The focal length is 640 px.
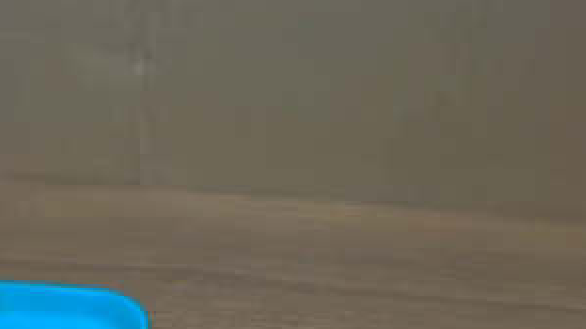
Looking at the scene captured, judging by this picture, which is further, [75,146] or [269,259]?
[75,146]

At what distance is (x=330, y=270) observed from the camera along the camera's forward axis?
1.666 feet

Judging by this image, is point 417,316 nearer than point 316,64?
Yes

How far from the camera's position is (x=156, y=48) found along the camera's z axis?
606mm

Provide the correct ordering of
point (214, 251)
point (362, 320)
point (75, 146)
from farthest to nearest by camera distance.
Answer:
point (75, 146) → point (214, 251) → point (362, 320)

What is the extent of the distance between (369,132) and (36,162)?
0.336 meters

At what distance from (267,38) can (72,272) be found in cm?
27.1

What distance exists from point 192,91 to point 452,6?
0.250 m

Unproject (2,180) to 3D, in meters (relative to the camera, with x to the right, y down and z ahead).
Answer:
(-0.291, 0.016, 0.641)

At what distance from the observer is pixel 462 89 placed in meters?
0.604

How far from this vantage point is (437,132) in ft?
2.028

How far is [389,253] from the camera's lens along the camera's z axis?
543mm

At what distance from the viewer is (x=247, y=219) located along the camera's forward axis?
1.937ft

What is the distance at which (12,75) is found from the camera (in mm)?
622

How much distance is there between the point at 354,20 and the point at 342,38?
0.061 ft

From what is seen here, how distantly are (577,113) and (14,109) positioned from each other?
1.771 ft

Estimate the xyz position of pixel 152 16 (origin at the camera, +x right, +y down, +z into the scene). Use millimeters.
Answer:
(-128, -134, 598)

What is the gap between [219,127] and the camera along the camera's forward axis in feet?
2.058

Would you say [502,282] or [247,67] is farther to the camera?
[247,67]

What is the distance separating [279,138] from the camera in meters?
0.628

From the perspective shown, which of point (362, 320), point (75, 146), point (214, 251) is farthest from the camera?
point (75, 146)

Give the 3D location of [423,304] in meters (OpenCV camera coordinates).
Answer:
(0.097, 0.105, 0.471)
